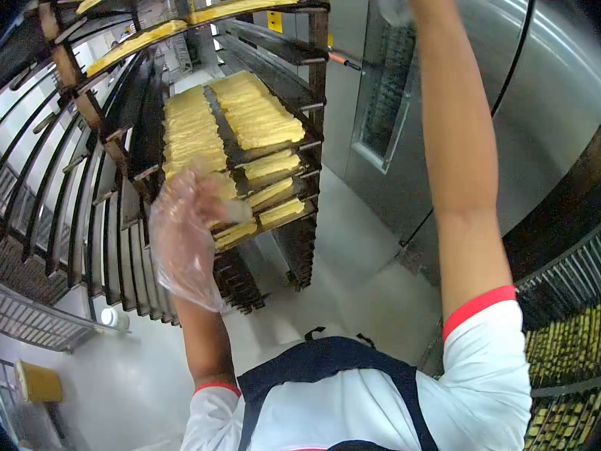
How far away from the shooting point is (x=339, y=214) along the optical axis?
6.147ft

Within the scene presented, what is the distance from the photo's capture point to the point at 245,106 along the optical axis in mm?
510

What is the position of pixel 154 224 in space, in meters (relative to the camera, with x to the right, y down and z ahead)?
(-0.166, -0.002, 0.227)

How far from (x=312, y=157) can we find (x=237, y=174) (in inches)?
7.07

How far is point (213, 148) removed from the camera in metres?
0.431

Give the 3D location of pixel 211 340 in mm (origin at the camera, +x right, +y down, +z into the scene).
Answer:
(-132, 168, 292)

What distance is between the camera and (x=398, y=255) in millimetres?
1605

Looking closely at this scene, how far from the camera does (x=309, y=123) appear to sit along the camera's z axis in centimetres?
46.1

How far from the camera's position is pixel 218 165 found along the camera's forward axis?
0.421 m

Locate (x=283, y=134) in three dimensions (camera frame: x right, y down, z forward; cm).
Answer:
(-3.4, -18.4, 44.2)

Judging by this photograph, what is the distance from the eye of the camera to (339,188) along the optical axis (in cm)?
194.9

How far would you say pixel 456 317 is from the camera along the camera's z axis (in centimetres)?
16.9

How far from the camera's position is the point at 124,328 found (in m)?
1.155
